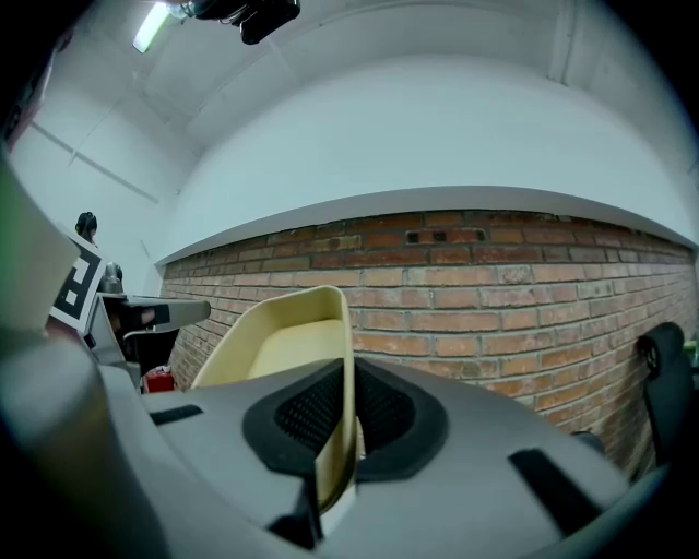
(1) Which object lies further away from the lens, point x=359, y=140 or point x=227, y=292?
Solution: point x=227, y=292
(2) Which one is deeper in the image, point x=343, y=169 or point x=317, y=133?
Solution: point x=317, y=133
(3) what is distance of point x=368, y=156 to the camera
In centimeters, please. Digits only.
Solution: 38.3
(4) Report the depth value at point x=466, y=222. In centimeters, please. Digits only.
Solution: 38.9
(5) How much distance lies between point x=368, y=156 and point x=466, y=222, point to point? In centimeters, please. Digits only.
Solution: 32.3
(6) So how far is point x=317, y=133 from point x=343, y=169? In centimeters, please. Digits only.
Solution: 29.9
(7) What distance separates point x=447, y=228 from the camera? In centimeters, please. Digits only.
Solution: 40.4
